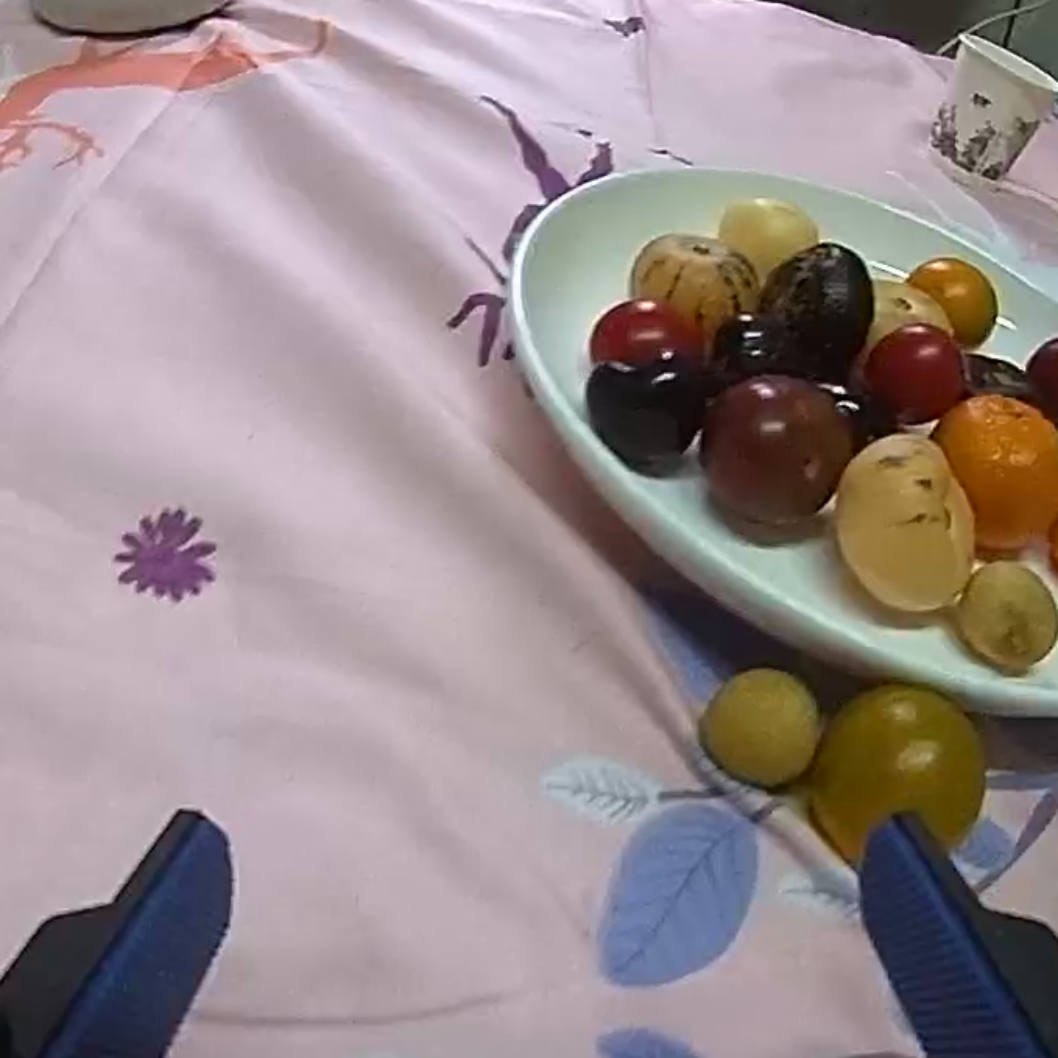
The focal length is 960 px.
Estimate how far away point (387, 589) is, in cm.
22.7
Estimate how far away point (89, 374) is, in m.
0.255
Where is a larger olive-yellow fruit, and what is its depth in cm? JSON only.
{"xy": [896, 767], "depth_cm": 18.2}
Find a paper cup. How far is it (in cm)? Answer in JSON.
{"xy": [998, 103], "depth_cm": 46.8}
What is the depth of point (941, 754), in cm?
18.3
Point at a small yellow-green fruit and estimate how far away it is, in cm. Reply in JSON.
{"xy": [758, 725], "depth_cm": 19.6}
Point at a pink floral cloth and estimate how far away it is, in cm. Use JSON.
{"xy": [229, 352], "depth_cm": 27.4}
